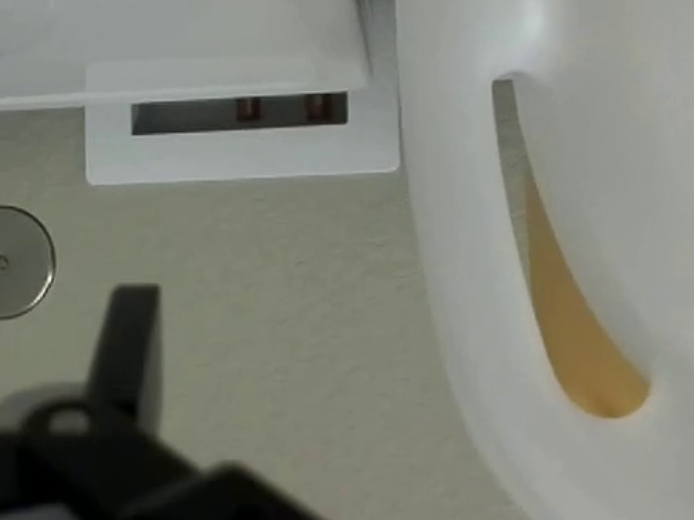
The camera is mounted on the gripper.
[request] Using depth, how far is point <120, 370> from point <213, 53>?
[reply] The segment joining point <120, 370> and point <213, 53> has a length of 52.0 cm.
[request] depth check: point <10, 222> vs point <633, 460>, which is farther
[reply] Given point <10, 222> and point <633, 460>, the farther one from the lens is point <10, 222>.
[request] Depth to point <213, 53>, please.
[reply] The depth at point <213, 53> is 62.3 cm.
[request] What's the depth to point <689, 473>?
[reply] From the lens, point <689, 473> is about 24.0 cm away.
[request] Roughly how far is point <10, 222> from point <326, 247> in the actual scene?
[reply] The distance of point <10, 222> from point <326, 247> is about 27.3 cm.
[request] Find the real distance, not the image one, between point <633, 460> and point <574, 488>.
[reply] The vector from point <633, 460> to point <574, 488> has a length of 1.7 cm.
[request] So how far away from us is point <120, 370> in this picture?
[reply] From where the picture was taken, point <120, 370> is about 12.7 cm away.
[request] Would you say point <574, 488> or point <326, 247> is farther from the camera?
[reply] Of point <574, 488> and point <326, 247>, the more remote from the camera is point <326, 247>.
